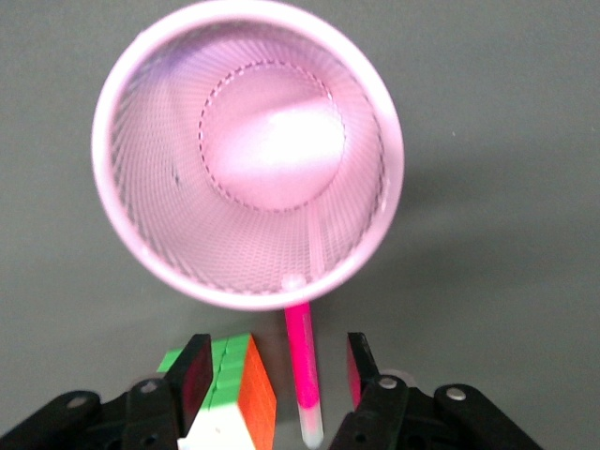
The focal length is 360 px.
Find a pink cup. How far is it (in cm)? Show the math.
Location: (122, 220)
Edges: (92, 155), (403, 155)
Apparent size = 403 - 92 = 311 px
True size ~ 8.7 cm
Depth = focal length * true size / apparent size = 360 * 8.7 / 311 = 10.1 cm
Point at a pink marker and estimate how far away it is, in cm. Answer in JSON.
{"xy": [302, 361], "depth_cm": 22.1}
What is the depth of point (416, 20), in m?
0.17
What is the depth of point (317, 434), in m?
0.25
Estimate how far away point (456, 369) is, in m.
0.24
